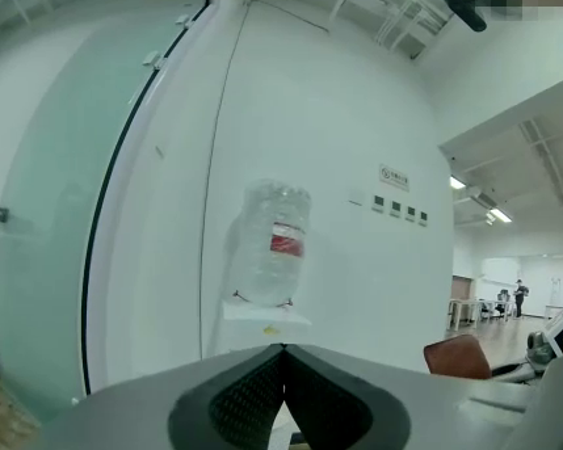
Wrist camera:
**Question:** Which is closer to where the photo was taken from, the spot at (202, 102) or the spot at (106, 287)?
**Answer:** The spot at (106, 287) is closest.

**Question:** Next, the distance between the spot at (276, 260) and the spot at (457, 247). I need it in millimeters.
**Answer:** I get 4754 mm.

**Question:** Is the distance from the camera to the spot at (396, 270) greater than the distance to the spot at (276, 260)?
**Answer:** Yes.

**Question:** Pick the nearer of the spot at (305, 420) and the spot at (457, 247).
**Answer:** I'd say the spot at (305, 420).

**Question:** What's the z-distance of the spot at (244, 256) from the camera (millimeters)?
**Answer:** The spot at (244, 256) sits about 649 mm away.

**Question:** Using depth, how far is the spot at (244, 256) from the spot at (106, 287) (millimeters)?
**Answer:** Estimated: 470 mm.

